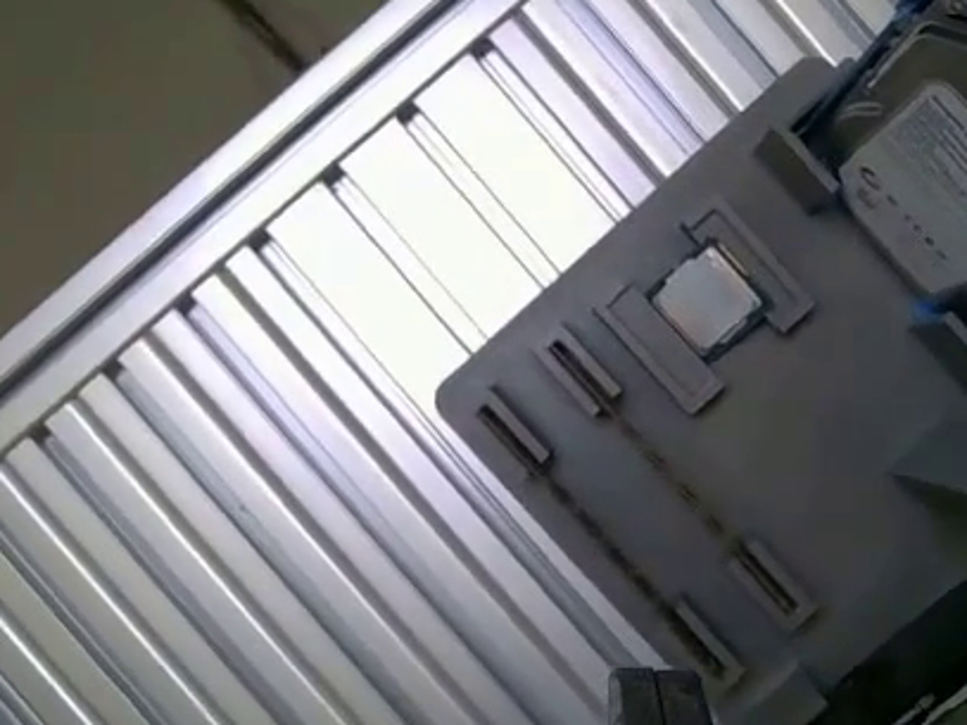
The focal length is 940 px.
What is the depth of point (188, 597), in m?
0.38
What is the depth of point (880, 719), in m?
0.30
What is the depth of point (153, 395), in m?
0.38
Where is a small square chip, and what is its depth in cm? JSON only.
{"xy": [711, 305], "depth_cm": 36.1}
